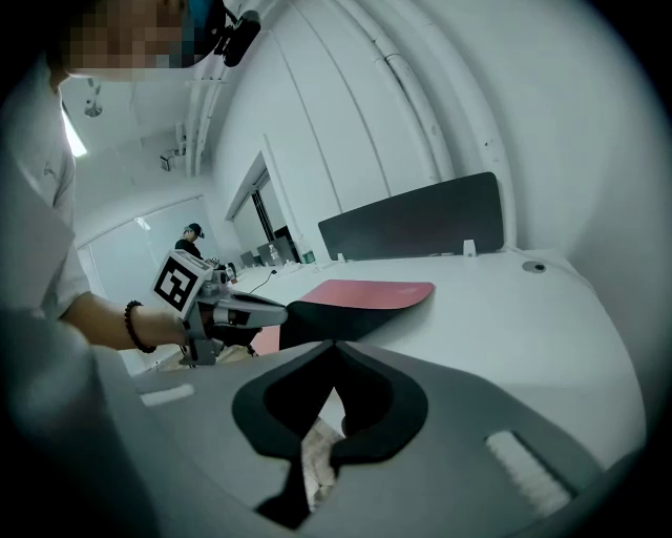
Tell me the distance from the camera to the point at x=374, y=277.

56.1cm

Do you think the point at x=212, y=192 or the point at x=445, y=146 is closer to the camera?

The point at x=445, y=146

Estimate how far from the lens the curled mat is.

46.3cm

